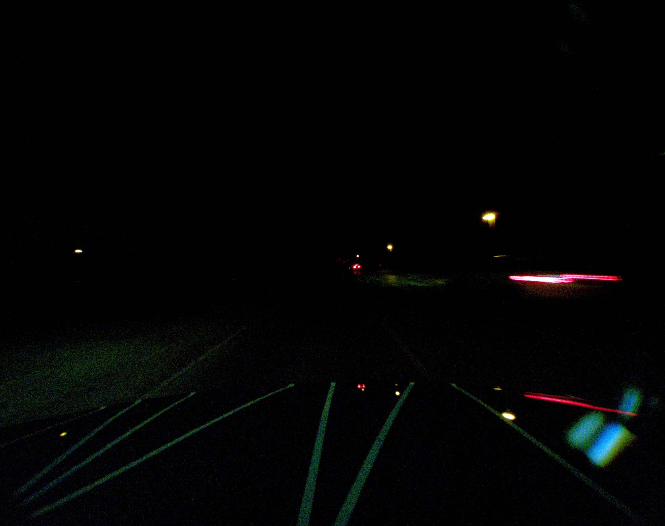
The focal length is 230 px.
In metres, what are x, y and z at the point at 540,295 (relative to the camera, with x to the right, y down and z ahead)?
(4.94, 0.70, 5.58)

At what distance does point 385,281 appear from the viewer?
20780mm

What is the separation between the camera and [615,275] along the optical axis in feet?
15.9

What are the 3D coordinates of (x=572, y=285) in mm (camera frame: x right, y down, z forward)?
(5056, 419, 4944)

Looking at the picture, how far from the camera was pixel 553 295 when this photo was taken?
5.23 m

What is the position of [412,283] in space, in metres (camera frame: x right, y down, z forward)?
(6.05, 1.35, 17.91)

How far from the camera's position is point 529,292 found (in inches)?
232

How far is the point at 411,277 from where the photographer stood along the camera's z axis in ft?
76.6

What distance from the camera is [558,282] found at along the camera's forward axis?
5251 millimetres

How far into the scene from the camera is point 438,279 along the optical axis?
1948 cm

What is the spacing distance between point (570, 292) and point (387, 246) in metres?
45.4

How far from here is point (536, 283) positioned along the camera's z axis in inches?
225

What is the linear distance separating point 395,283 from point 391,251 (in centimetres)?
2318

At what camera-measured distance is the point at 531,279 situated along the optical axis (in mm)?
5918

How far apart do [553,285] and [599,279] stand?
2.32 feet
